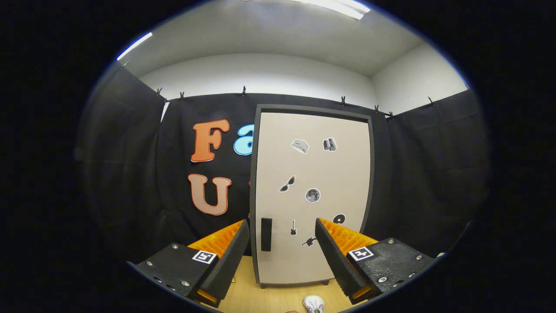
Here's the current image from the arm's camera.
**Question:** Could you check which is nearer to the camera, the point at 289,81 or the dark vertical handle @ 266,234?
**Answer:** the dark vertical handle @ 266,234

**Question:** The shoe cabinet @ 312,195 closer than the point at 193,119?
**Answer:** yes

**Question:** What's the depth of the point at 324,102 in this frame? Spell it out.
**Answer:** nine hundred ninety-two millimetres

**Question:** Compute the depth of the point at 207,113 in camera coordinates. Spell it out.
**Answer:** eight hundred forty-eight millimetres

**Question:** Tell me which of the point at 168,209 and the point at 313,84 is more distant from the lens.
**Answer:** the point at 313,84

